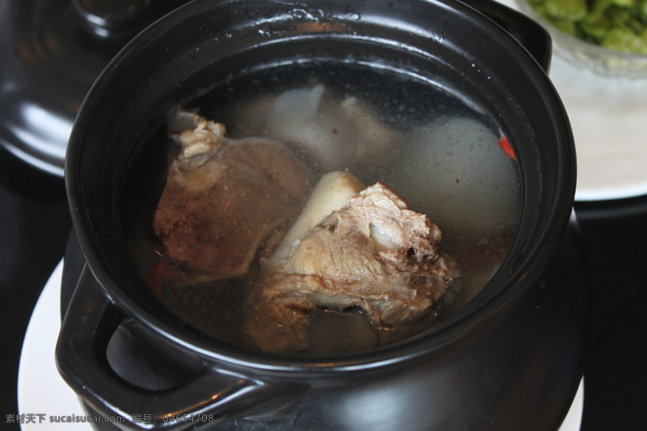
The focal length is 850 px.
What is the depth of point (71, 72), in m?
0.45
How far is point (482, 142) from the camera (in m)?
0.34
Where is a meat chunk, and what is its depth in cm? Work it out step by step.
Pixel: (355, 270)
Edges: (248, 320), (439, 229)
Size in the image = √((439 - 248)² + (320 - 229)²) = 212 px
Physical size ≈ 7.5 cm
Depth = focal length × physical size / size in the image = 850 × 7.5 / 212 = 30.1 cm
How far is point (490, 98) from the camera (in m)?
0.34
